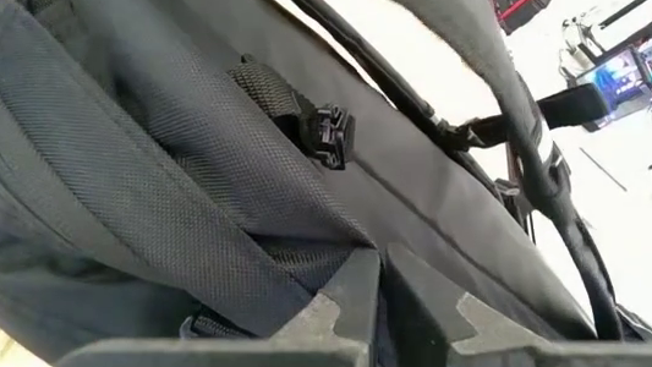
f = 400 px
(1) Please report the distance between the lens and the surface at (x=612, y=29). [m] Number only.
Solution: 3.686
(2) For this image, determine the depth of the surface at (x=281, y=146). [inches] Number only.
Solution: 4.2
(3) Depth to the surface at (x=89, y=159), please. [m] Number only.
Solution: 0.104
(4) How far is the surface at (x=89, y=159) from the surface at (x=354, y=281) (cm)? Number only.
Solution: 7.5
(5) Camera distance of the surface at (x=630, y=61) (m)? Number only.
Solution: 3.237
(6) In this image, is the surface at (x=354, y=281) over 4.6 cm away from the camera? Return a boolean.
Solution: True
